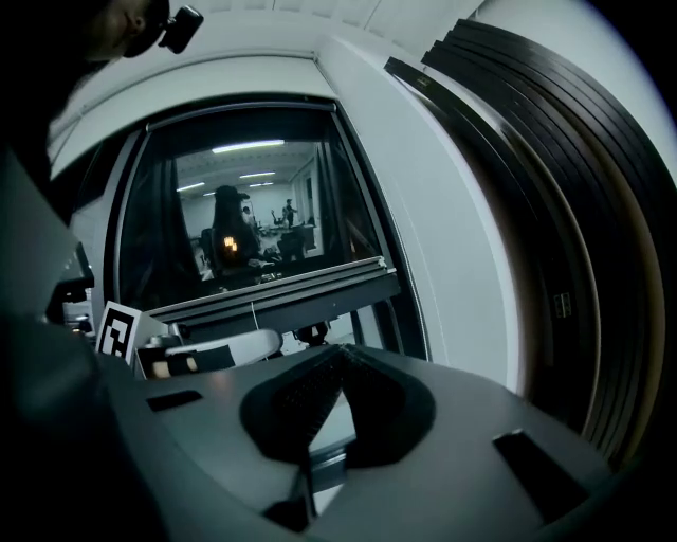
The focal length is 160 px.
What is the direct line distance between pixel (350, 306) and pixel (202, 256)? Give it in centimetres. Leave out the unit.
41.2
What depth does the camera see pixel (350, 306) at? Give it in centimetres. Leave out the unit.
43.5
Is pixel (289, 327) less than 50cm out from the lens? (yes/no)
Yes.
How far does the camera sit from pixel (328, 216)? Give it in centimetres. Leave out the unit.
46.6
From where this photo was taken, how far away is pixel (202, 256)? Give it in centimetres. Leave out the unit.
32.9
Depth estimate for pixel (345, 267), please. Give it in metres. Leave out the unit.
0.444
